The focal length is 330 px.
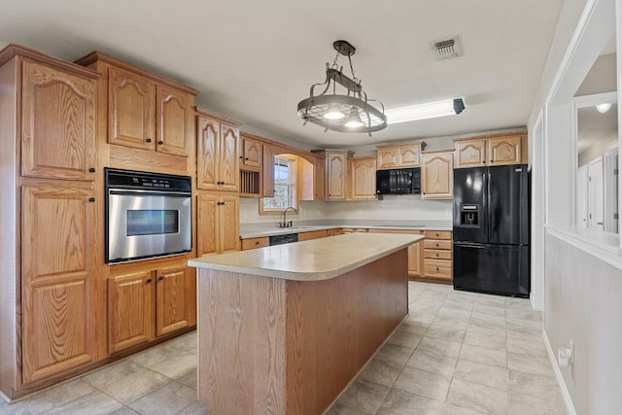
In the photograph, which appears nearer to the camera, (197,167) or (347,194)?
(197,167)

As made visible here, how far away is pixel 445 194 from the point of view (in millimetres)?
5203

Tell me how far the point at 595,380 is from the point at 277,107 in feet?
11.7

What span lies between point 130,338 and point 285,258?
1.60 meters

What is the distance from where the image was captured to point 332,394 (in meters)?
1.99

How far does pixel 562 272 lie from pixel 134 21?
3.20 m

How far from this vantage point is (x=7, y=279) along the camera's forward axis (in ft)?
6.95

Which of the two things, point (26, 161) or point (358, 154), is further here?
point (358, 154)

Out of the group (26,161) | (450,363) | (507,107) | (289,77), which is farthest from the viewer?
(507,107)

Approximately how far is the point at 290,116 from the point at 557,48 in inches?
112

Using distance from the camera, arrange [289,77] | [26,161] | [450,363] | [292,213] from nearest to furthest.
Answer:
1. [26,161]
2. [450,363]
3. [289,77]
4. [292,213]

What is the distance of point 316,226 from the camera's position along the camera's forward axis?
5.57 meters

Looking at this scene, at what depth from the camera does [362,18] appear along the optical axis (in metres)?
2.08

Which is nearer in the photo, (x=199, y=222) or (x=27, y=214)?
(x=27, y=214)

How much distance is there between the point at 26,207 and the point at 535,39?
364 centimetres

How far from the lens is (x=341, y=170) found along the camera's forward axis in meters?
6.05

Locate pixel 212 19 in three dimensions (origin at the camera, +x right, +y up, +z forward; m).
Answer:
(-0.64, 1.21, 2.10)

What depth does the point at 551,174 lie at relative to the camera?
8.16ft

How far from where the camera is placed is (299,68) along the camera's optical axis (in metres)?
2.81

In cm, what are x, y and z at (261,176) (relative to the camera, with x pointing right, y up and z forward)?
(-68, 43, 452)

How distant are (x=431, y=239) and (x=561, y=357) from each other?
3200mm

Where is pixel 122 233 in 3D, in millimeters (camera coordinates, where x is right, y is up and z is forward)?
(-1464, -204, 2541)

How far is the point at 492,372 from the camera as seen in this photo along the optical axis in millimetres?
2367
